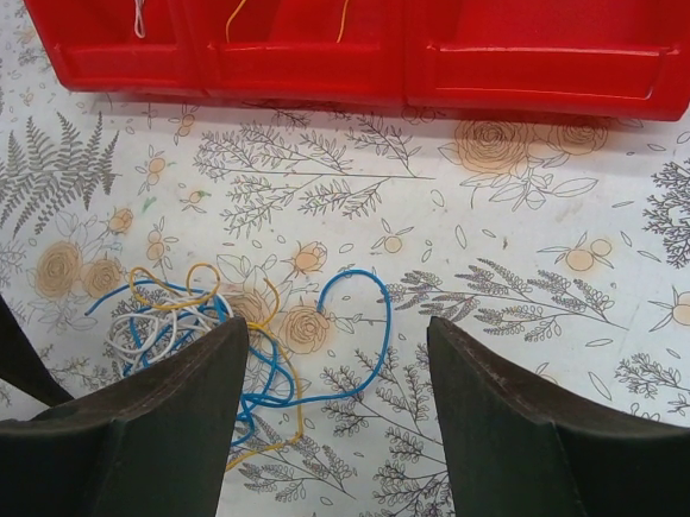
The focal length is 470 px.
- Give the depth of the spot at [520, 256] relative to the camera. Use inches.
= 8.9
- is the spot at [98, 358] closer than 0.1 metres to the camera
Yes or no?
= No.
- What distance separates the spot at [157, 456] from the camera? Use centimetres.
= 7.7
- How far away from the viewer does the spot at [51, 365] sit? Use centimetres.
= 29.3
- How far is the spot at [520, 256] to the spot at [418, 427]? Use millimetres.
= 95
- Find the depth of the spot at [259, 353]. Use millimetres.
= 252
